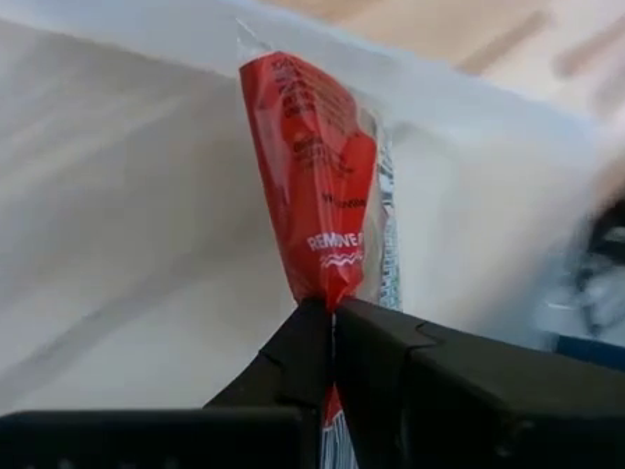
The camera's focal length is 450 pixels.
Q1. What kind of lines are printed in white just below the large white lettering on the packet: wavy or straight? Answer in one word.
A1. Wavy

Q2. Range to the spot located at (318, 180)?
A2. About 109 mm

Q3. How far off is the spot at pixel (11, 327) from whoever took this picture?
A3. About 154 mm

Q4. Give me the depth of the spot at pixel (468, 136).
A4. About 259 mm

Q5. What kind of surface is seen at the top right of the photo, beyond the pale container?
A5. A light brown, wood-like surface

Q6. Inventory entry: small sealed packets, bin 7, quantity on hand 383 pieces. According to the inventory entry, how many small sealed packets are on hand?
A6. There are 383 pieces on hand.

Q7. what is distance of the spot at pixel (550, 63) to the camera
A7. About 278 mm

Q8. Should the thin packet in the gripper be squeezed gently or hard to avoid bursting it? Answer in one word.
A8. Gently

